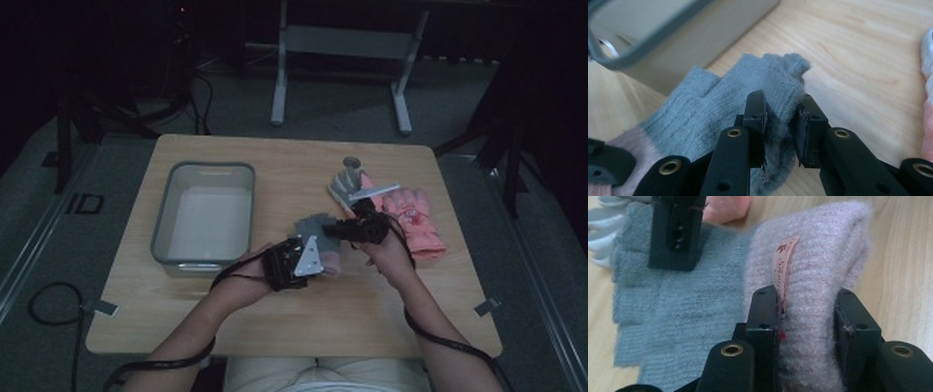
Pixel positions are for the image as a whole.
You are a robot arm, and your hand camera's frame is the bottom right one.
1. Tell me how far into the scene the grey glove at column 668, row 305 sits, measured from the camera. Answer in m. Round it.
Approx. 0.16 metres
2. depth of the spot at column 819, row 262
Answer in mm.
Approx. 95 millimetres
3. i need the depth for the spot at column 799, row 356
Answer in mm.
Approx. 84 millimetres
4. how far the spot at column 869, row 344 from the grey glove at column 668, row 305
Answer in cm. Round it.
Approx. 12 centimetres
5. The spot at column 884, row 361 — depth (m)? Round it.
Approx. 0.07 metres
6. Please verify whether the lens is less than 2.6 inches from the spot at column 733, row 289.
Nope
